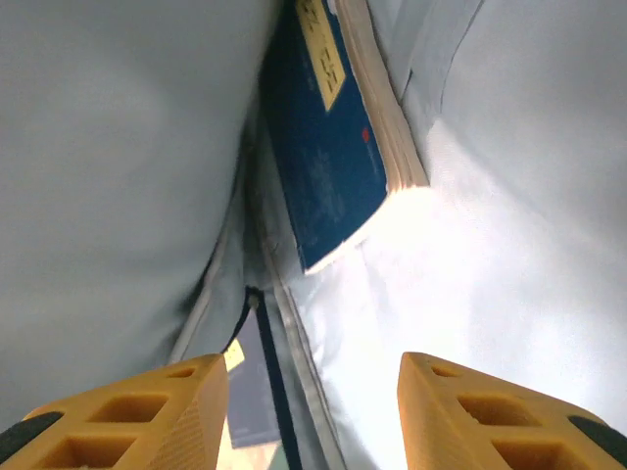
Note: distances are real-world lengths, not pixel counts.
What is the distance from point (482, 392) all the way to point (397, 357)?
156 mm

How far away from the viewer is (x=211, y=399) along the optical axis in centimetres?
8.1

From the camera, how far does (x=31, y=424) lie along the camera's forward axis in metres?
0.061

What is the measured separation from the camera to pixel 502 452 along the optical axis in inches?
2.33

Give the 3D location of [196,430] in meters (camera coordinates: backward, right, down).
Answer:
(-0.072, -0.022, 0.037)

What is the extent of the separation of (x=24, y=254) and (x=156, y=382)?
12.0 centimetres

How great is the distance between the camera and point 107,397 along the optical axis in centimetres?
7.0

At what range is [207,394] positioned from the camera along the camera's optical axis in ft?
0.258

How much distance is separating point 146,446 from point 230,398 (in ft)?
1.485

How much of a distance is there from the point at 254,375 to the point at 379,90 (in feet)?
1.040

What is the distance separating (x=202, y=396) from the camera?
0.075 m

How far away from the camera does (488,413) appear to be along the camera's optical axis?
7.3cm

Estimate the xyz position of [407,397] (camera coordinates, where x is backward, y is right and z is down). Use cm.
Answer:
(-8.7, 2.2, 3.7)

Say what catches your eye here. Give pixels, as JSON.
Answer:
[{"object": "blue book", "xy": [328, 166]}]

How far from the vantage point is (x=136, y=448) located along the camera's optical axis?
0.182 feet
